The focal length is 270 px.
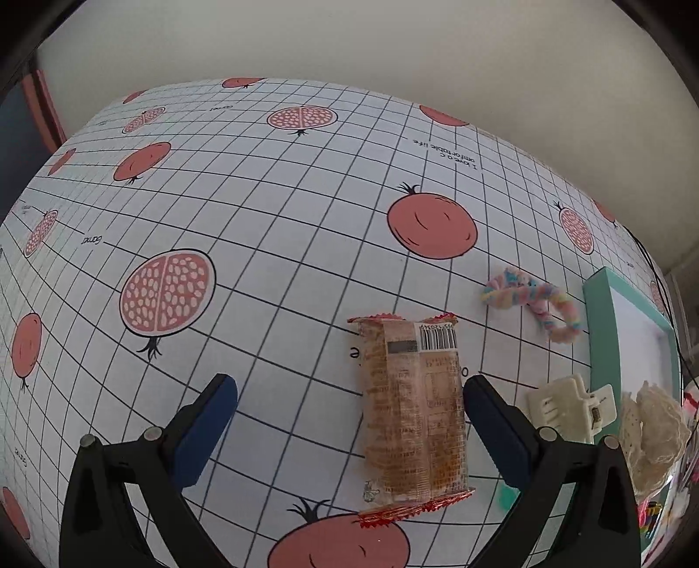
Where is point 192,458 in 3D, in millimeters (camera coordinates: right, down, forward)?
(-48, 49, 62)

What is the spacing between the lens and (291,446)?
10.8 centimetres

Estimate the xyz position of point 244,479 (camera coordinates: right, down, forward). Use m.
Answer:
(-0.048, 0.083, 0.097)

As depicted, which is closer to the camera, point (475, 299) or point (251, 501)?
point (251, 501)

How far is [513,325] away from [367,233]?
0.110 metres

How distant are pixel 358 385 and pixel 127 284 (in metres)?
0.156

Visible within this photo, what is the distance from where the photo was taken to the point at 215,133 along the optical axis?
0.670ft

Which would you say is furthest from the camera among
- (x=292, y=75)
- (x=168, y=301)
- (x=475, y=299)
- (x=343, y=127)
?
(x=292, y=75)

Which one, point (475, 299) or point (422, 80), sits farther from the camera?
point (422, 80)

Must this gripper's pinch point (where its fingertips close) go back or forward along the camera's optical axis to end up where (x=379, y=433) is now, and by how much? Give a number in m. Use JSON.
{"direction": "back", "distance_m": 0.031}

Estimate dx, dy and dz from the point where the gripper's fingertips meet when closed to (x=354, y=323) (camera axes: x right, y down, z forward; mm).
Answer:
(4, -23, 6)

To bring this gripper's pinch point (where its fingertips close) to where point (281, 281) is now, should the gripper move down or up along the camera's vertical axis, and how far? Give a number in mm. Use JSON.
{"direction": "up", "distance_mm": 45}

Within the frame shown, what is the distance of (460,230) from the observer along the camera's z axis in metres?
0.175

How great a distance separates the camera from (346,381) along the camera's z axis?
124mm

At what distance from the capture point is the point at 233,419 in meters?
0.109

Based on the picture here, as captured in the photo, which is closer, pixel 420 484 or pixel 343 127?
pixel 420 484

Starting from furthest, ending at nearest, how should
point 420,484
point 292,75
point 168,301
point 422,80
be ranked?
point 292,75, point 422,80, point 168,301, point 420,484

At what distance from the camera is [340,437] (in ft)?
0.367

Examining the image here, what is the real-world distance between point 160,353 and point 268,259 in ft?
0.268

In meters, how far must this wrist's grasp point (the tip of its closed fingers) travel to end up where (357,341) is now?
0.015

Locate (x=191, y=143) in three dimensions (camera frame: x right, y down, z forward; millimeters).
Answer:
(-153, -152, 196)

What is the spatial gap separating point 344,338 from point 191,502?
11.9 centimetres

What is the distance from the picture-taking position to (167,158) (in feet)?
0.609

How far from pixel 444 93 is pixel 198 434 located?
0.432 metres

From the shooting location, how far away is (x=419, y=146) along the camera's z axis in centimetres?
21.8

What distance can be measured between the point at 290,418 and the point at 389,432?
0.151 ft

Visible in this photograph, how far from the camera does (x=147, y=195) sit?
0.164 m
